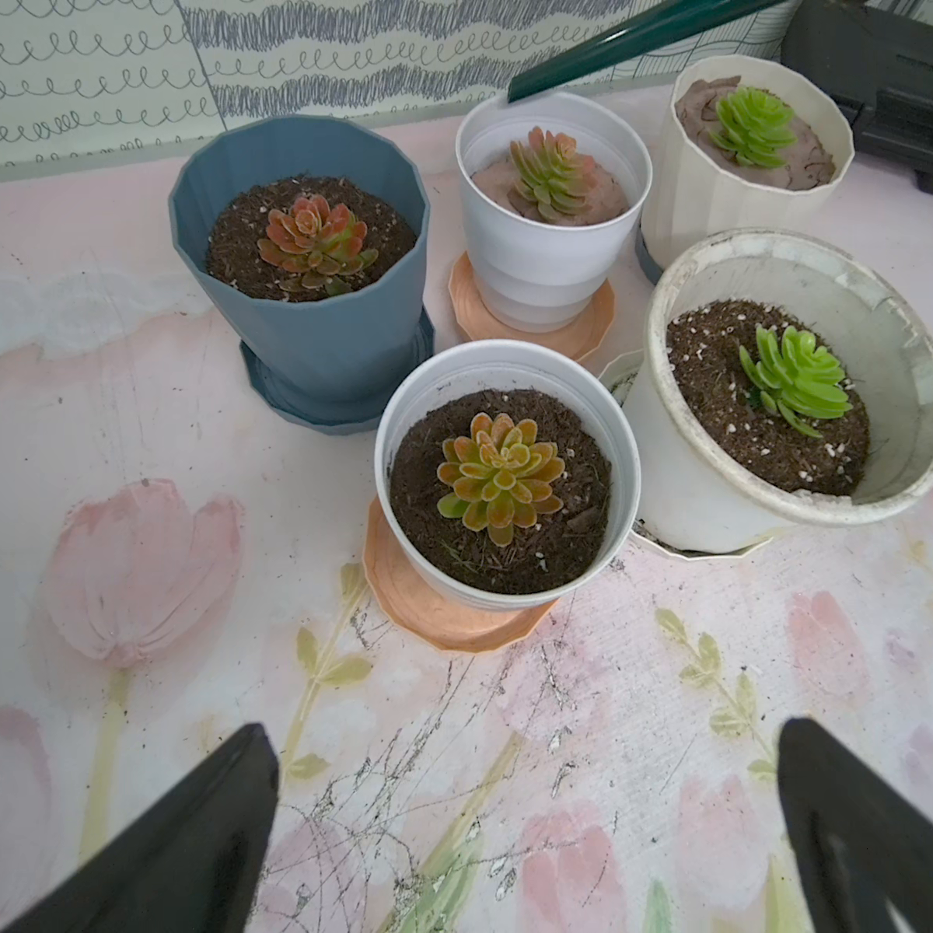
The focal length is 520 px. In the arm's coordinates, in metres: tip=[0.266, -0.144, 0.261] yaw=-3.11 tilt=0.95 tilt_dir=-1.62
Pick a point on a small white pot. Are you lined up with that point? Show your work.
Small white pot: pixel (501, 360)
Going straight down, the gripper lands at: (482, 746)
Offset right in the picture ≈ 0.000 m
Offset up in the picture ≈ 0.177 m
Picture right, in the arm's axes = (cos(yaw), sin(yaw)) = (cos(-3.11), sin(-3.11)) = (-1.000, -0.032)
Picture up, in the arm's axes = (-sin(yaw), cos(yaw)) = (0.032, -1.000)
Move = offset right · picture right + offset up · picture up = 0.000 · (-1.000, -0.032) + 0.177 · (0.032, -1.000) = (0.006, -0.177) m
Goal = tip + move = (0.266, -0.144) + (0.006, -0.177) = (0.272, -0.321) m
Length of the move = √(0.006² + (-0.177)²) = 0.177 m
Lined up (within 0.02 m)? 0.177 ≥ 0.02, so no
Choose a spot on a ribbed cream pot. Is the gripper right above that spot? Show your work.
Ribbed cream pot: pixel (719, 211)
Going straight down, the gripper lands at: (482, 746)
Offset right in the picture ≈ 0.152 m
Offset up in the picture ≈ 0.312 m
Picture right, in the arm's axes = (cos(yaw), sin(yaw)) = (cos(-3.11), sin(-3.11)) = (-1.000, -0.032)
Picture up, in the arm's axes = (-sin(yaw), cos(yaw)) = (0.032, -1.000)
Move = offset right · picture right + offset up · picture up = 0.152 · (-1.000, -0.032) + 0.312 · (0.032, -1.000) = (-0.142, -0.317) m
Goal = tip + move = (0.266, -0.144) + (-0.142, -0.317) = (0.124, -0.461) m
Length of the move = √((-0.142)² + (-0.317)²) = 0.347 m
Lined up (within 0.02 m)? 0.347 ≥ 0.02, so no
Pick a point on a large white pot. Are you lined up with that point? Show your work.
Large white pot: pixel (679, 475)
Going straight down, the gripper lands at: (482, 746)
Offset right in the picture ≈ 0.097 m
Offset up in the picture ≈ 0.120 m
Picture right, in the arm's axes = (cos(yaw), sin(yaw)) = (cos(-3.11), sin(-3.11)) = (-1.000, -0.032)
Picture up, in the arm's axes = (-sin(yaw), cos(yaw)) = (0.032, -1.000)
Move = offset right · picture right + offset up · picture up = 0.097 · (-1.000, -0.032) + 0.120 · (0.032, -1.000) = (-0.093, -0.123) m
Goal = tip + move = (0.266, -0.144) + (-0.093, -0.123) = (0.173, -0.267) m
Length of the move = √((-0.093)² + (-0.123)²) = 0.154 m
Lined up (within 0.02 m)? 0.154 ≥ 0.02, so no
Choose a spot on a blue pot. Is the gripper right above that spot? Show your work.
Blue pot: pixel (315, 338)
Going straight down, the gripper lands at: (482, 746)
Offset right in the picture ≈ -0.101 m
Offset up in the picture ≈ 0.186 m
Picture right, in the arm's axes = (cos(yaw), sin(yaw)) = (cos(-3.11), sin(-3.11)) = (-1.000, -0.032)
Picture up, in the arm's axes = (-sin(yaw), cos(yaw)) = (0.032, -1.000)
Move = offset right · picture right + offset up · picture up = -0.101 · (-1.000, -0.032) + 0.186 · (0.032, -1.000) = (0.107, -0.183) m
Goal = tip + move = (0.266, -0.144) + (0.107, -0.183) = (0.373, -0.327) m
Length of the move = √(0.107² + (-0.183)²) = 0.212 m
Lined up (within 0.02 m)? 0.212 ≥ 0.02, so no
